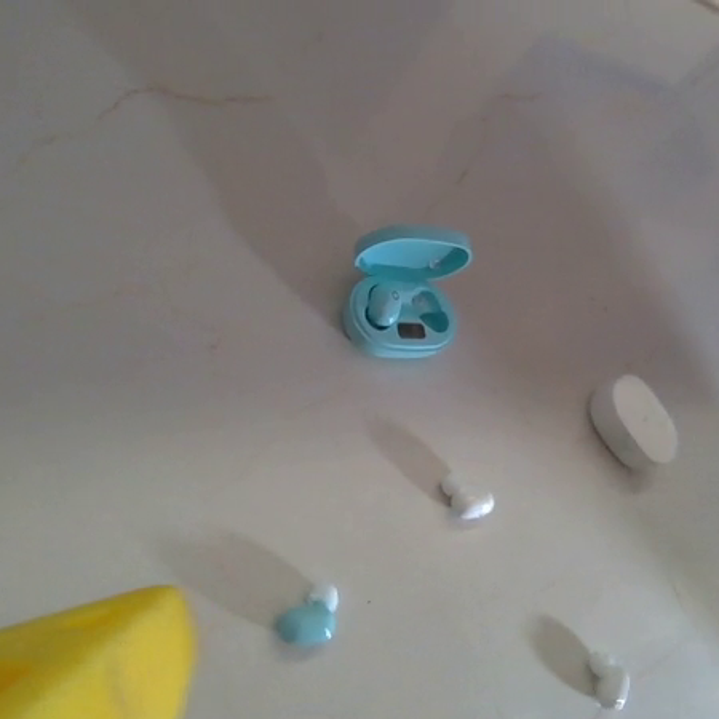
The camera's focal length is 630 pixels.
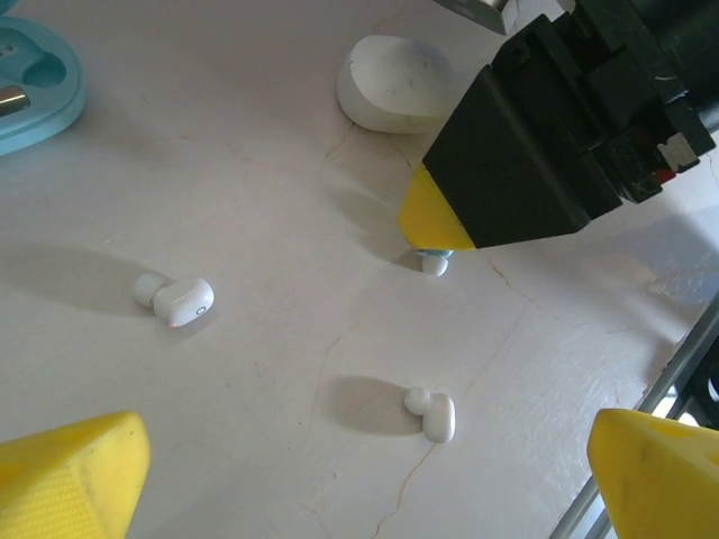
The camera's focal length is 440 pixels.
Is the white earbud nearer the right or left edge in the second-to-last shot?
right
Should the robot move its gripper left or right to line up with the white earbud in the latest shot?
left
